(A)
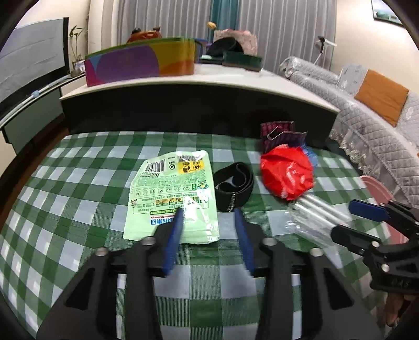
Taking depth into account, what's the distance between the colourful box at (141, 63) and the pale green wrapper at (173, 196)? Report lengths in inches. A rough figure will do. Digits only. 9
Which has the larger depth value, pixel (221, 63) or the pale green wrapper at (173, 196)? pixel (221, 63)
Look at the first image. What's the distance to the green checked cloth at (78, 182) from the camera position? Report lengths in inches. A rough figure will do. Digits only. 7
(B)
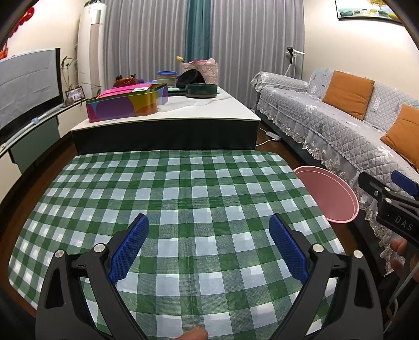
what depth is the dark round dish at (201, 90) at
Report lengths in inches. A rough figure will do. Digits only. 25
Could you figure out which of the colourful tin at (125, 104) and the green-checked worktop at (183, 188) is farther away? colourful tin
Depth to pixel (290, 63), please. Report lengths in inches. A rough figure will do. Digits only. 65
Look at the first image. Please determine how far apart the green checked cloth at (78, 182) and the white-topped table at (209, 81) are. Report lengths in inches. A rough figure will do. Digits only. 10
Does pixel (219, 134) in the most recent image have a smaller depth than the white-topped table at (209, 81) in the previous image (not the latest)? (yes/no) No
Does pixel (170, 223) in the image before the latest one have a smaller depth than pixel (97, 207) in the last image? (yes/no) Yes
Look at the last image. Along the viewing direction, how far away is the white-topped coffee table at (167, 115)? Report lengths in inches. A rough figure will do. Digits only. 16
